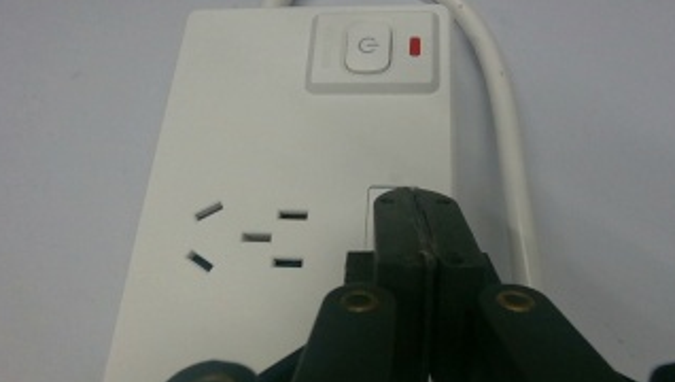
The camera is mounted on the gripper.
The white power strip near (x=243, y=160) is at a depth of 0.131 m.
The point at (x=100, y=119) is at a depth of 0.175 m.
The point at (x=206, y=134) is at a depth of 0.137 m.
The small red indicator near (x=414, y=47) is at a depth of 0.133 m.
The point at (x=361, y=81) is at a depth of 0.132 m.
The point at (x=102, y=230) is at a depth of 0.158 m.
